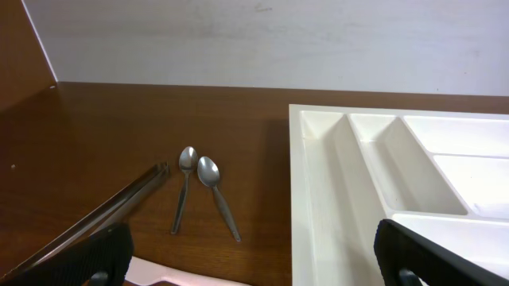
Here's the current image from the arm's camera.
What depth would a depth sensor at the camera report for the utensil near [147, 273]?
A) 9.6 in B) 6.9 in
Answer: A
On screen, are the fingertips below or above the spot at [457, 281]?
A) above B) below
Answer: A
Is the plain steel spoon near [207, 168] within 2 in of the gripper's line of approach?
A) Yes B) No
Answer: B
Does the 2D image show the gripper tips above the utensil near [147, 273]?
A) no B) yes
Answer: B
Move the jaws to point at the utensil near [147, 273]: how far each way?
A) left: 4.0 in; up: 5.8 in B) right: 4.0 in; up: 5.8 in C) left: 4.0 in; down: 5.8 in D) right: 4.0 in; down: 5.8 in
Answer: C
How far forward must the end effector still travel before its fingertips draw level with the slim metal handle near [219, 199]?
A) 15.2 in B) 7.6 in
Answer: B
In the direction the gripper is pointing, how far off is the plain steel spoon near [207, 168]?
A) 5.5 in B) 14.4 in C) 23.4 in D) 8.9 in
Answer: D
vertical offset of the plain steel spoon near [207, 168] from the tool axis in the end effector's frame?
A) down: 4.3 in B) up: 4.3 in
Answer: A
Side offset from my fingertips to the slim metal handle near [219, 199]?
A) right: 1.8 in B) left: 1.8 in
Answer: B
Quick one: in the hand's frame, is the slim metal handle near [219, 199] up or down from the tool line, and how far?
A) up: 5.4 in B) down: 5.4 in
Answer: B
